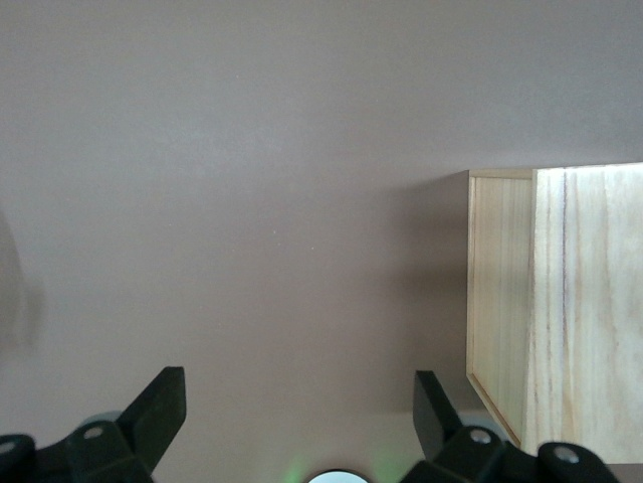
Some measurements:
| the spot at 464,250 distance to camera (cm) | 62.3 |
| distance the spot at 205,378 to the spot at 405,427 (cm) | 36.1 |
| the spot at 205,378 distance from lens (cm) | 67.8 |
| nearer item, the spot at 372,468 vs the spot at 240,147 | spot at 240,147 |
